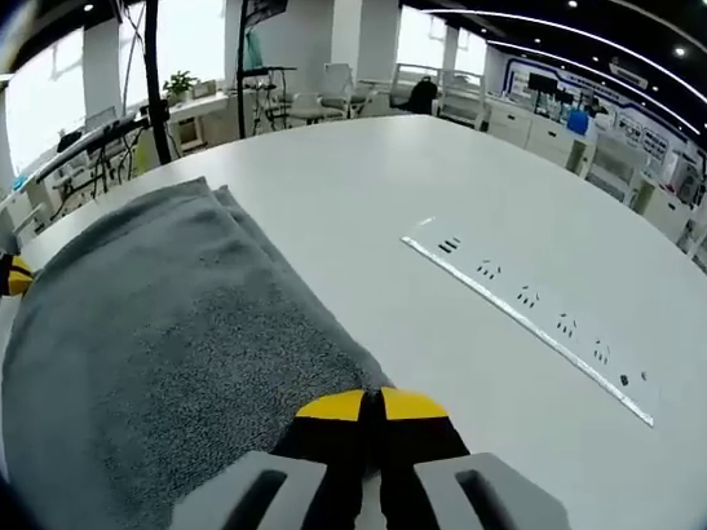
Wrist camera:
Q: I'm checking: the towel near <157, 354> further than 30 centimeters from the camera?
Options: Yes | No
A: No
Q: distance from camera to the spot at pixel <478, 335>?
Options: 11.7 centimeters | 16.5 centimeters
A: 16.5 centimeters
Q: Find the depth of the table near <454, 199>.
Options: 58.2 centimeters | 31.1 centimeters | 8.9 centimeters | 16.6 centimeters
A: 31.1 centimeters
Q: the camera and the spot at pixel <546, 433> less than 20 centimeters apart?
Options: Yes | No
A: Yes
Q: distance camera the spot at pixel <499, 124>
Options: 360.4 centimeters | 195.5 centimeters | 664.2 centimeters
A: 195.5 centimeters
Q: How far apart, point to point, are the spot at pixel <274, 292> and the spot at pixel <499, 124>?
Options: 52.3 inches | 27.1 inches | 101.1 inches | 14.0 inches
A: 101.1 inches
